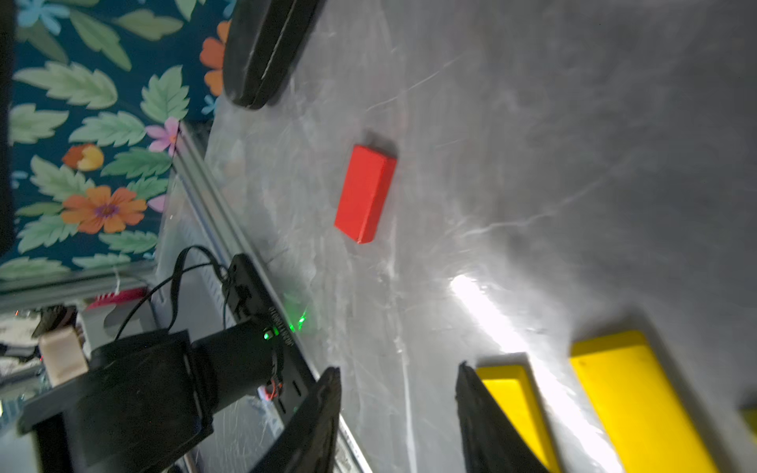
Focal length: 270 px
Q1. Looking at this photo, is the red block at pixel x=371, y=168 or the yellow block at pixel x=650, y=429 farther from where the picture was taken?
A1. The red block is further away.

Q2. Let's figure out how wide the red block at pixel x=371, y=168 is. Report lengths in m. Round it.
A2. Close to 0.03 m.

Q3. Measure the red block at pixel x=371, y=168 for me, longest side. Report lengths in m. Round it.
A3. Roughly 0.06 m.

